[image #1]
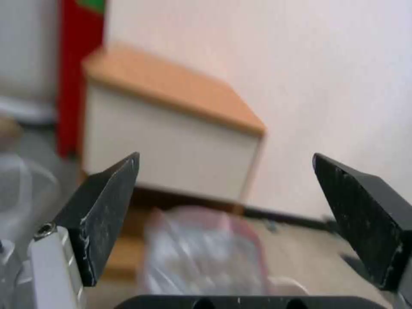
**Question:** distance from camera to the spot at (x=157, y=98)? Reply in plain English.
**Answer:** 40 centimeters or so.

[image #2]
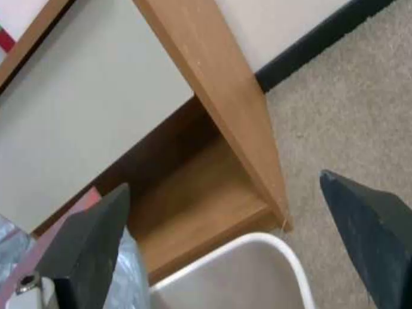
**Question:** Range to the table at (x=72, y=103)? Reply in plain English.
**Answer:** About 38 centimeters from the camera.

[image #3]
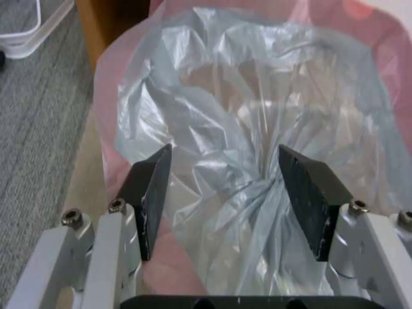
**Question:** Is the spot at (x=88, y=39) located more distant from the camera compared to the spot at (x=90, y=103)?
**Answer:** no

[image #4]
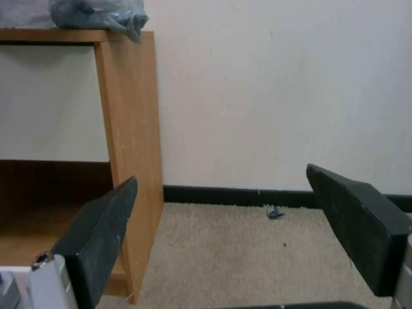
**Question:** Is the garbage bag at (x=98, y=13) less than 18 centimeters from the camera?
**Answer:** no

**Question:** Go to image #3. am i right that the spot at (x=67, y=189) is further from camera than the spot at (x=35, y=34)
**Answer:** no

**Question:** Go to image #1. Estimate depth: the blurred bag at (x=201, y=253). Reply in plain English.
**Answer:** About 35 centimeters.

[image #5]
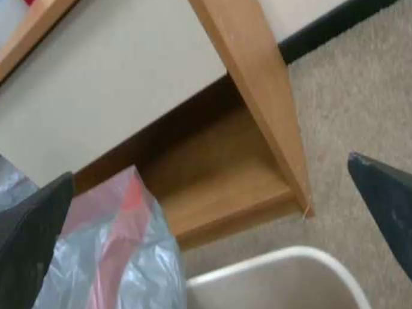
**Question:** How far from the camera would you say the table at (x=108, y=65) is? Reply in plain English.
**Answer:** It's about 36 centimeters away.

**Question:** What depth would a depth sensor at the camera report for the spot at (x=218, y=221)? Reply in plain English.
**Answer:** Depth: 55 centimeters.

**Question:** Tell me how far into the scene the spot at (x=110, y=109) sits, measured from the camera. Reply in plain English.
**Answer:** Around 40 centimeters.

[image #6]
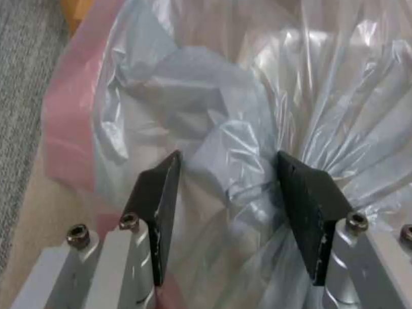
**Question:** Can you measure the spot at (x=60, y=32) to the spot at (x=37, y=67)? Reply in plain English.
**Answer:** That's roughly 7 centimeters.

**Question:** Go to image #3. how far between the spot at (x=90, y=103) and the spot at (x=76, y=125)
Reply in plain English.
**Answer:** Looks like 5 centimeters.

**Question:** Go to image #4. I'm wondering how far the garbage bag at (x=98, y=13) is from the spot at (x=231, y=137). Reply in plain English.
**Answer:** About 49 centimeters, straight-line.

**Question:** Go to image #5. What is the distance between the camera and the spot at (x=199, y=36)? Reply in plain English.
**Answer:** Close to 34 centimeters.

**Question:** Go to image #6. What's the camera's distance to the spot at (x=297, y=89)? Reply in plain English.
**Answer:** 15 centimeters, roughly.

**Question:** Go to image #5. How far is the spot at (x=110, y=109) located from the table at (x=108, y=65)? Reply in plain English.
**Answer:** 5 centimeters or so.

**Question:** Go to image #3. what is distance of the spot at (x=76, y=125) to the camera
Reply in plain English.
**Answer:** Its depth is about 46 centimeters.

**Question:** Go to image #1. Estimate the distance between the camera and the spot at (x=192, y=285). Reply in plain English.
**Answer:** The camera is 32 centimeters from the spot at (x=192, y=285).

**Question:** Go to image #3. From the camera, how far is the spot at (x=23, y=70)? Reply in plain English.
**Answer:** About 49 centimeters.

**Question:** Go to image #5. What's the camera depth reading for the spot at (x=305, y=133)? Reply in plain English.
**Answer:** 61 centimeters, roughly.

